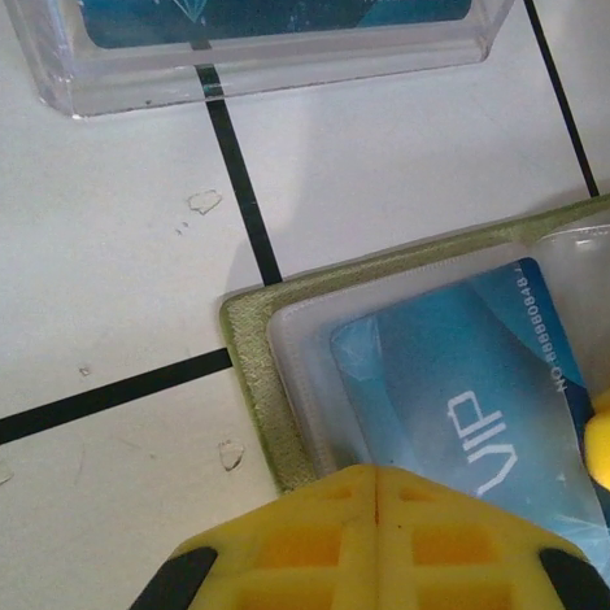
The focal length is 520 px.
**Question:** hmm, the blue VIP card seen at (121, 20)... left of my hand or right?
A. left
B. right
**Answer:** A

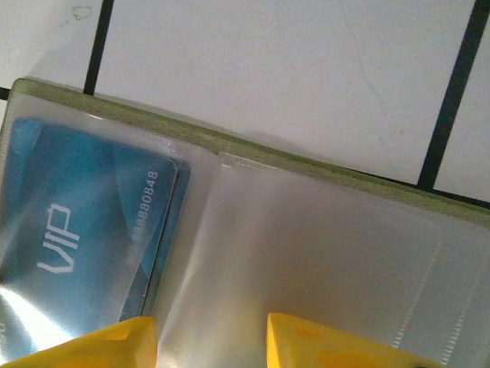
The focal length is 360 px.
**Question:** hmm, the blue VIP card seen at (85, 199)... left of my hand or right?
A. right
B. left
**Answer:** B

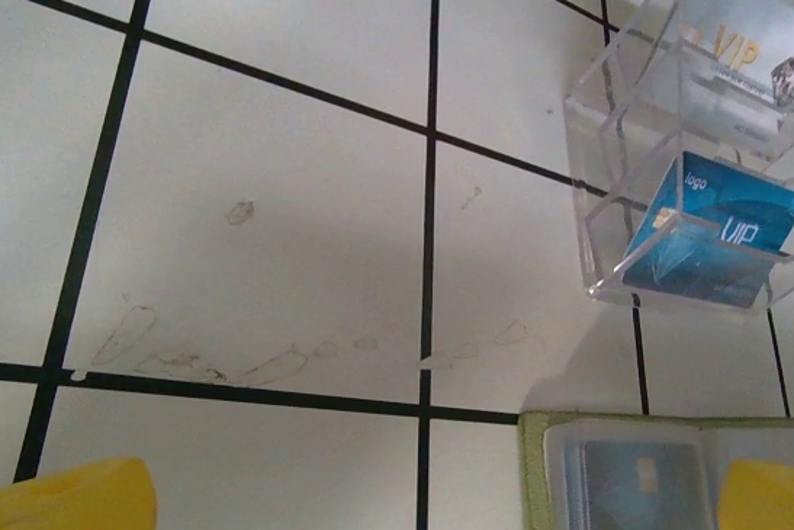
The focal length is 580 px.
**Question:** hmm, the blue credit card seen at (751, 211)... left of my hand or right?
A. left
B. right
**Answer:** B

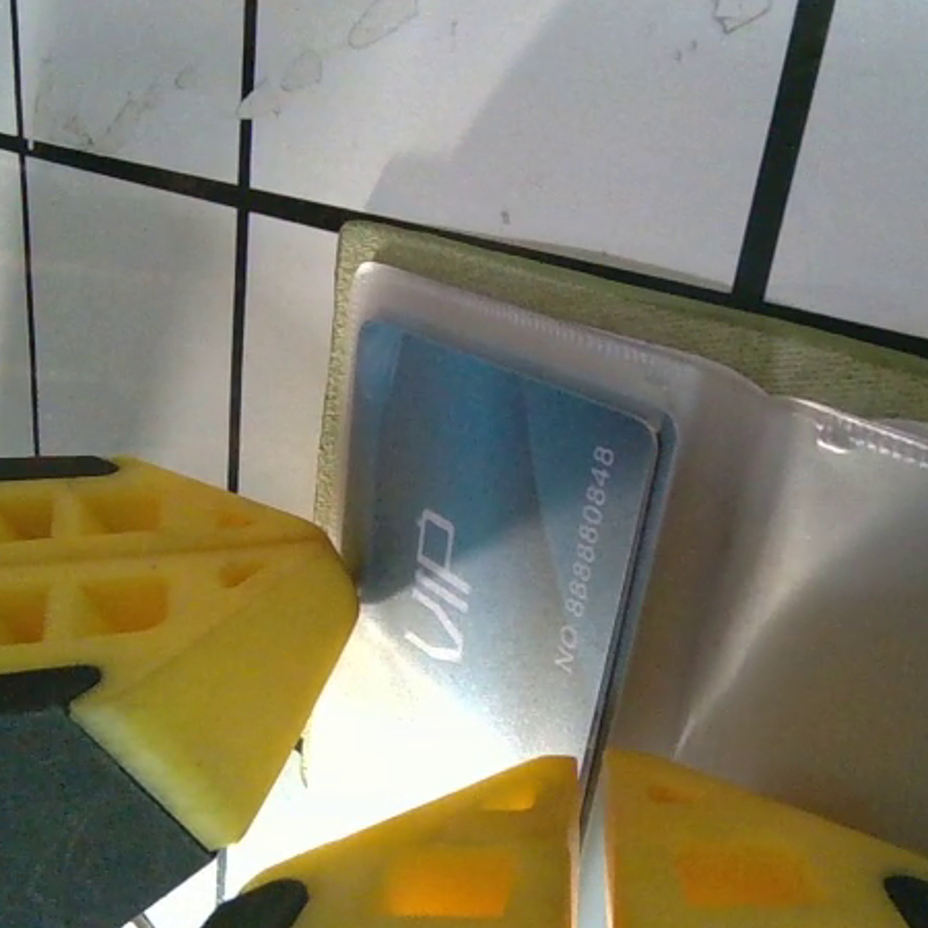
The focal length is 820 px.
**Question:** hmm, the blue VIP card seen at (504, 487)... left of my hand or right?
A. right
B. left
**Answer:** B

